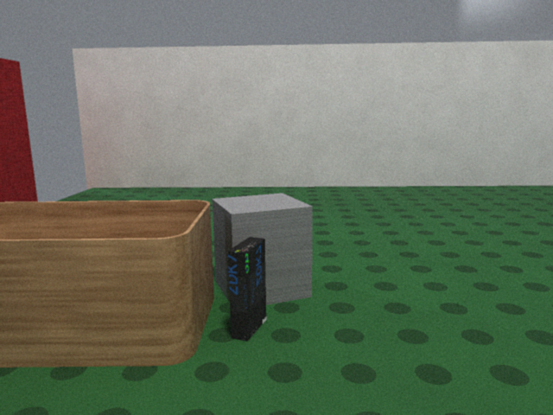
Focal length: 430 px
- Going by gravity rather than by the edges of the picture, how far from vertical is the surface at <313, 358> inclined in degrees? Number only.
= 90
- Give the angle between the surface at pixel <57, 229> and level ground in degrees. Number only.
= 90
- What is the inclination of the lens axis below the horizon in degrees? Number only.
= 12
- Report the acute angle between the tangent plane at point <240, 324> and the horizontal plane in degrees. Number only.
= 90
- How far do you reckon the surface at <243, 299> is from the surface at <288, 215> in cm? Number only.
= 8
